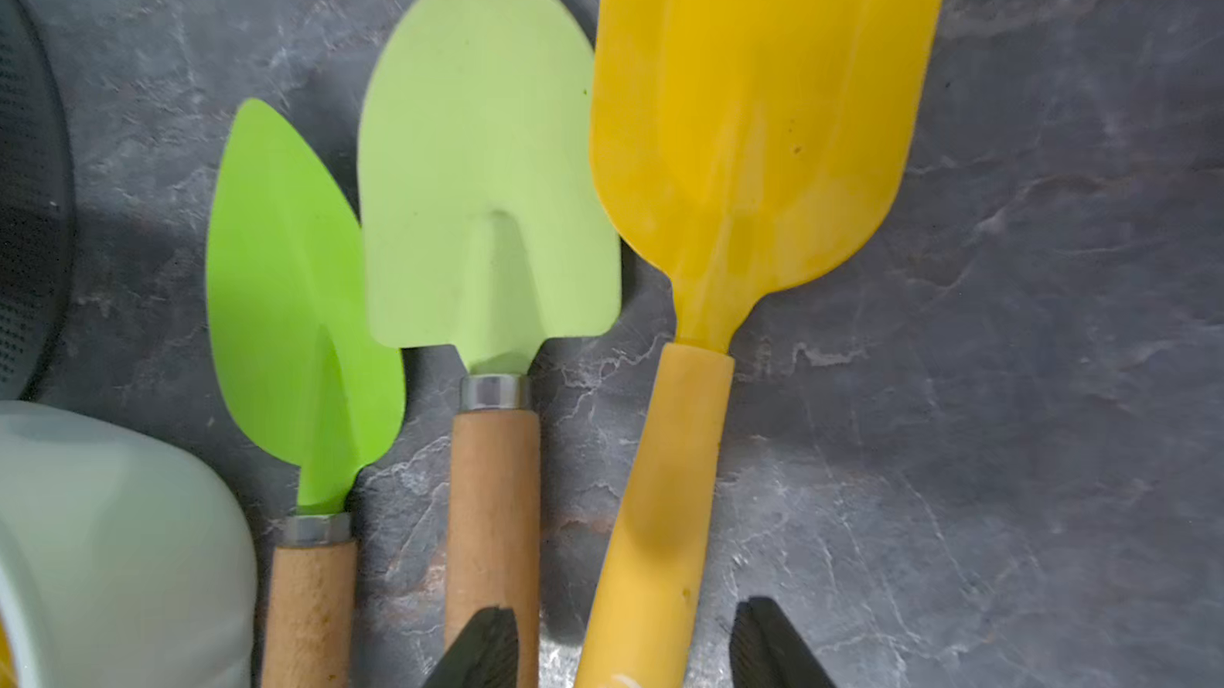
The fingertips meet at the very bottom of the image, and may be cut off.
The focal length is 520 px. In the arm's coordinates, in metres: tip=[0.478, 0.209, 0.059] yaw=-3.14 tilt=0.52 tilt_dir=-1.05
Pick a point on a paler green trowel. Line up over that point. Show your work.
Paler green trowel: at (489, 235)
Going straight down, the gripper lands at: (652, 596)
Error right in the picture ≈ -0.051 m
Error up in the picture ≈ 0.079 m
Picture right, in the arm's axes = (cos(yaw), sin(yaw)) = (cos(-3.14), sin(-3.14)) = (-1.000, -0.002)
Picture up, in the arm's axes = (-sin(yaw), cos(yaw)) = (0.002, -1.000)
Move = error right · picture right + error up · picture up = -0.051 · (-1.000, -0.002) + 0.079 · (0.002, -1.000) = (0.051, -0.079) m
Target = tip + move = (0.478, 0.209) + (0.051, -0.079) = (0.529, 0.130) m
Distance to move = √(0.051² + (-0.079)²) = 0.094 m
Already lined up (within 0.02 m)? 0.094 ≥ 0.02, so no
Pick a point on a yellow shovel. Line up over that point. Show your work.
Yellow shovel: at (767, 6)
Going straight down, the gripper lands at: (652, 596)
Error right in the picture ≈ 0.023 m
Error up in the picture ≈ 0.119 m
Picture right, in the arm's axes = (cos(yaw), sin(yaw)) = (cos(-3.14), sin(-3.14)) = (-1.000, -0.002)
Picture up, in the arm's axes = (-sin(yaw), cos(yaw)) = (0.002, -1.000)
Move = error right · picture right + error up · picture up = 0.023 · (-1.000, -0.002) + 0.119 · (0.002, -1.000) = (-0.023, -0.119) m
Target = tip + move = (0.478, 0.209) + (-0.023, -0.119) = (0.455, 0.090) m
Distance to move = √((-0.023)² + (-0.119)²) = 0.121 m
Already lined up (within 0.02 m)? 0.121 ≥ 0.02, so no
